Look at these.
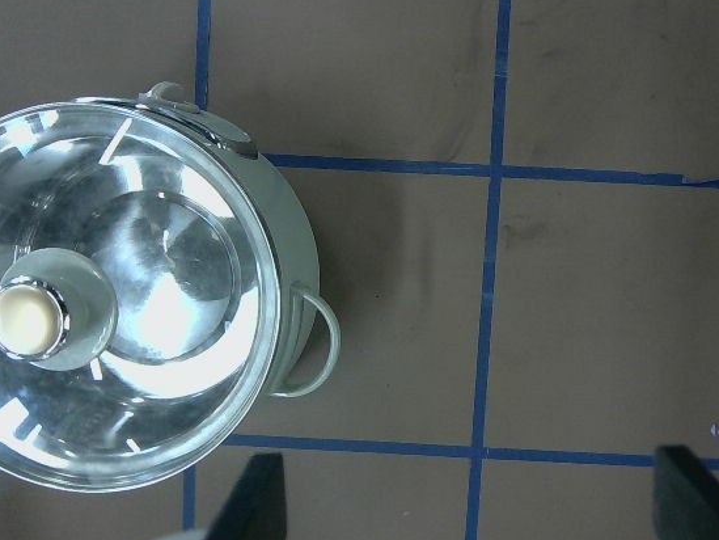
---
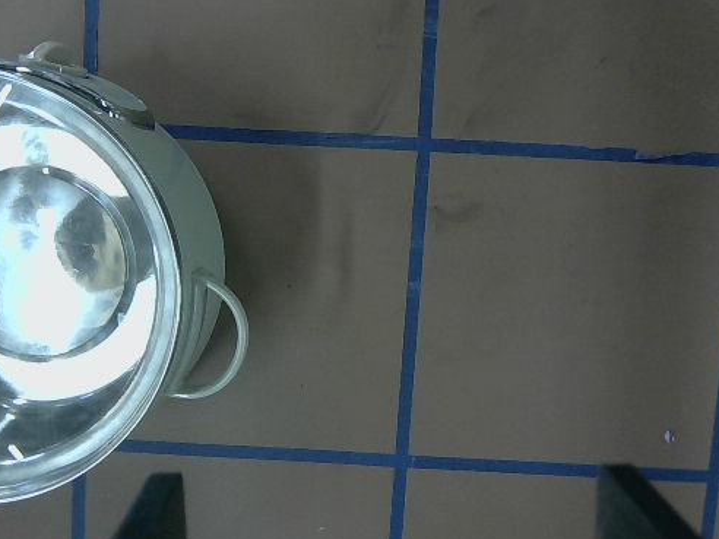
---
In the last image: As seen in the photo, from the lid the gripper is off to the right.
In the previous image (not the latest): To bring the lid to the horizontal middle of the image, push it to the right.
